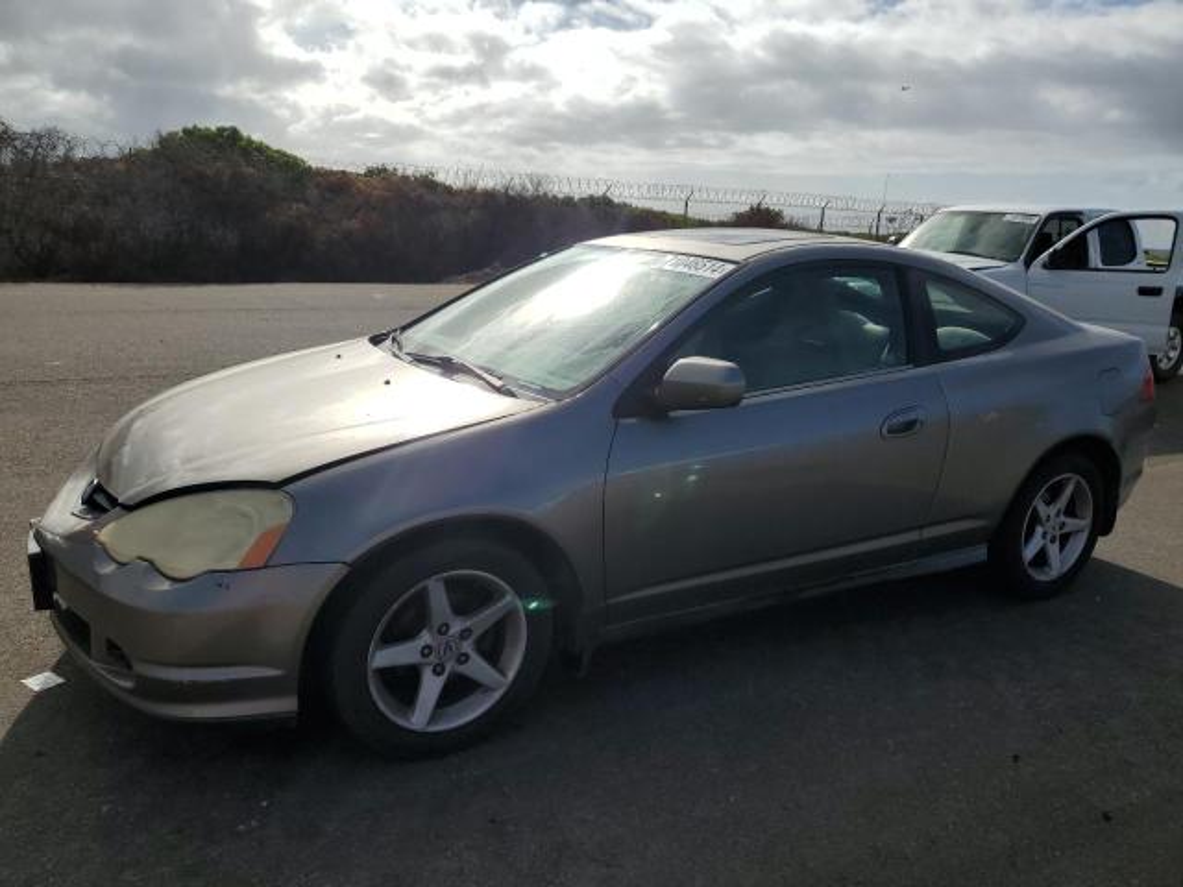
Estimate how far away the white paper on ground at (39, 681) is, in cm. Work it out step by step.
Edges: (26, 688), (59, 675)
Actual span ≈ 11.8 cm
Span in pixels = √((59 - 26)² + (688 - 675)²) = 35 px
Focal length ≈ 1030 px
Depth = focal length · actual span / span in pixels = 1030 · 11.8 / 35 = 347.3 cm
